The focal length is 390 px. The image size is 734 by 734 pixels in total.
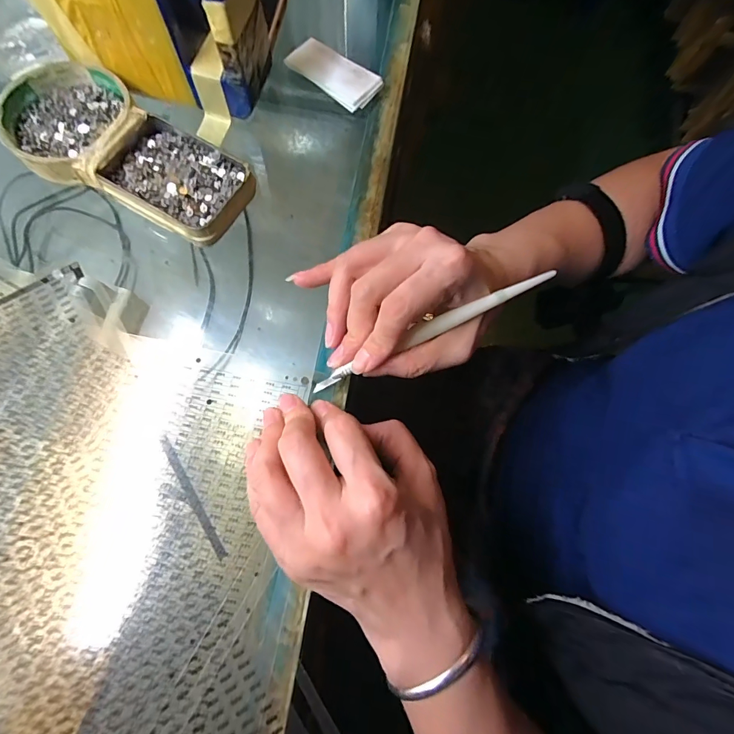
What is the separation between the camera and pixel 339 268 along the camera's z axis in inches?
8.83

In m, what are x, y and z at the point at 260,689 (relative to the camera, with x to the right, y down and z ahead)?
(-0.052, 0.158, 0.193)

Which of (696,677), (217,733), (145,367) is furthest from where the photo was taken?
(145,367)

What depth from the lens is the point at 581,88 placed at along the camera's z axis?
5.247ft

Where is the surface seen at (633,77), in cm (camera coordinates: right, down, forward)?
(101.1, -109.8, 149.7)

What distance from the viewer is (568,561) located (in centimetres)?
26.8

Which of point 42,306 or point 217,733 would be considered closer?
point 217,733

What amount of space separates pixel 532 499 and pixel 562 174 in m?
1.990

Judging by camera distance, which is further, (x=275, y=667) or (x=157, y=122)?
(x=157, y=122)

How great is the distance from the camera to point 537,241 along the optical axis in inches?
11.06

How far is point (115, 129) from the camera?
0.833ft

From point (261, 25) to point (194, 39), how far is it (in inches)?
1.81

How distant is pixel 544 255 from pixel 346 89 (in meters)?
0.190

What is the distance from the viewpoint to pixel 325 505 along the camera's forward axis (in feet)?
0.574

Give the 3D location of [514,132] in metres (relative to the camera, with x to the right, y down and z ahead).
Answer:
(0.668, -1.060, 1.785)

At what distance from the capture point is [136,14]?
0.233 m

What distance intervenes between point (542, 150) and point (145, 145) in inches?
78.36

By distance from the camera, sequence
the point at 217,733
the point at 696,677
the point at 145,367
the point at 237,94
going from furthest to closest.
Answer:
1. the point at 237,94
2. the point at 145,367
3. the point at 217,733
4. the point at 696,677

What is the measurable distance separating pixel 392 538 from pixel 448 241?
151 mm

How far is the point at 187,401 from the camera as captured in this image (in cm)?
22.8

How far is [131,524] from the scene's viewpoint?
0.680 feet

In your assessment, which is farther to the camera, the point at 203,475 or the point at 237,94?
the point at 237,94

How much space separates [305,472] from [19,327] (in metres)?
0.203
